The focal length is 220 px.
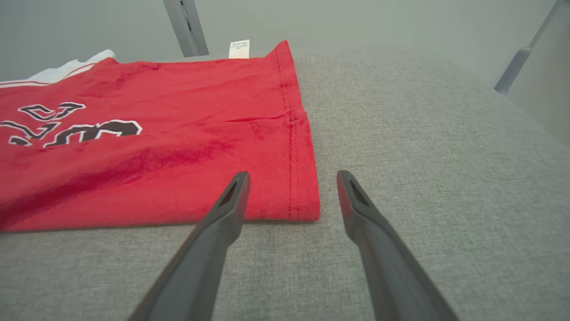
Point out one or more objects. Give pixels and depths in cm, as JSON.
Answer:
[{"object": "jersey", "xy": [155, 147], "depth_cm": 15.7}]

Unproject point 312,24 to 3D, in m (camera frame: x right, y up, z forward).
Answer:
(0.073, 0.363, 0.583)

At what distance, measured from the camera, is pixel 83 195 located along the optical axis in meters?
0.140

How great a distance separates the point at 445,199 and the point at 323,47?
0.281 meters

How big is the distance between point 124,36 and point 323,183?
28.00 inches

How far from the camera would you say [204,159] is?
16.3cm

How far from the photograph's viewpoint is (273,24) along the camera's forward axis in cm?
58.0

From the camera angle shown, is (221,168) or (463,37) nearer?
(221,168)

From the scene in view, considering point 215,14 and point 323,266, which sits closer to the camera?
point 323,266

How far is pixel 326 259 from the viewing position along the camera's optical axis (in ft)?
0.394

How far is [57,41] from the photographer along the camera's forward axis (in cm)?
56.1

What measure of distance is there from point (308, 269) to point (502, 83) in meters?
0.966

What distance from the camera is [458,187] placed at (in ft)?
0.487

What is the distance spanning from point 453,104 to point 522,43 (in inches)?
28.91

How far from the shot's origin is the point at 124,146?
16.0 cm

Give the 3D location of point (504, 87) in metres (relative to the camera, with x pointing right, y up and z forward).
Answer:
(0.728, 0.242, 0.700)

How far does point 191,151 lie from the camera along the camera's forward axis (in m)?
0.161
